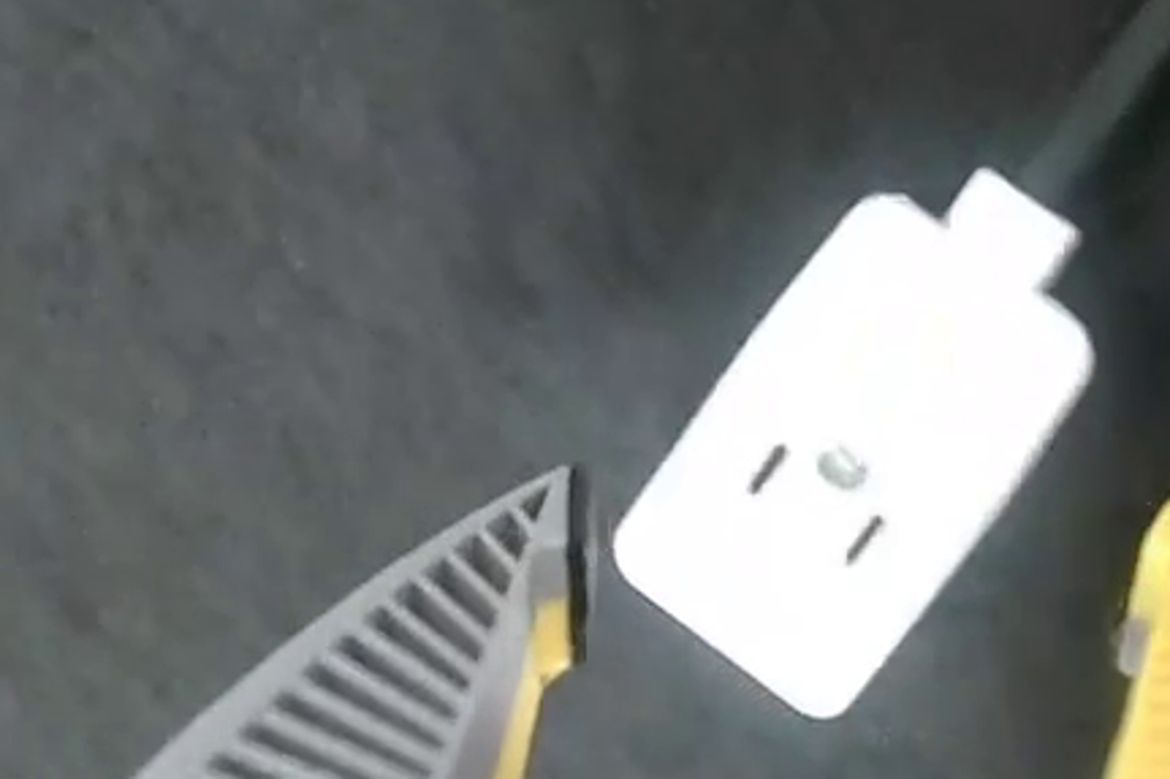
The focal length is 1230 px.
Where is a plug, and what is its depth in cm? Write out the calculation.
Pixel: (886, 405)
Opposite edges: (714, 643), (1035, 202)
Apparent size = √((1035 - 714)² + (643 - 202)²) = 545 px
True size ≈ 5.9 cm
Distance from the camera = focal length · true size / apparent size = 1230 · 5.9 / 545 = 13.3 cm
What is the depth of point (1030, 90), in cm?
13.1
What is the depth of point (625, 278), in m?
0.147
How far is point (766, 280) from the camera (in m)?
0.142
